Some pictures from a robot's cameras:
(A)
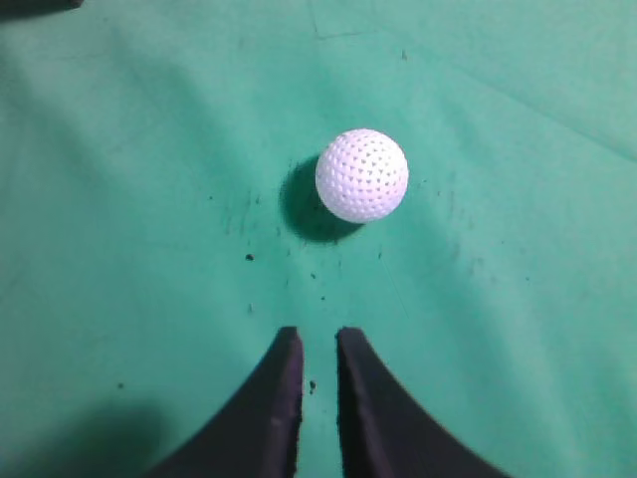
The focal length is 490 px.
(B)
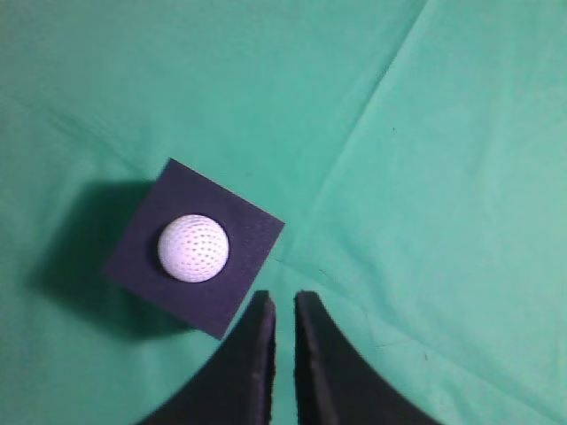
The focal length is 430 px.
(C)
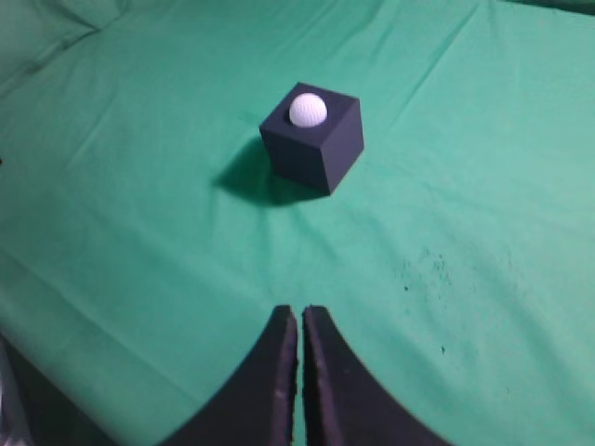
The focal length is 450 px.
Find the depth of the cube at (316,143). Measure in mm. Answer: 448 mm
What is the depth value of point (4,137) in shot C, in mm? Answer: 711 mm
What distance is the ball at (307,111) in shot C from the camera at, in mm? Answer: 462 mm
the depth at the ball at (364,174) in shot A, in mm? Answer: 202 mm
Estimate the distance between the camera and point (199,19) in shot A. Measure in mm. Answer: 241 mm
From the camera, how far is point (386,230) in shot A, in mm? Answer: 235 mm
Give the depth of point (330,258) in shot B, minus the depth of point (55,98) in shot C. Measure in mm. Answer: -395 mm
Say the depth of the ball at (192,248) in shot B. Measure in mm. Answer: 253 mm
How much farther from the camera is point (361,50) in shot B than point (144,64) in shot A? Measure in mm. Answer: 138 mm
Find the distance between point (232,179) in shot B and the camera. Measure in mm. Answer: 355 mm
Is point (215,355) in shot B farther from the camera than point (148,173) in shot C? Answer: nope
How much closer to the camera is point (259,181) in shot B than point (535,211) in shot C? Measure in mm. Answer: 94 mm
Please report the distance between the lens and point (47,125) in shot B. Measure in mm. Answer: 353 mm
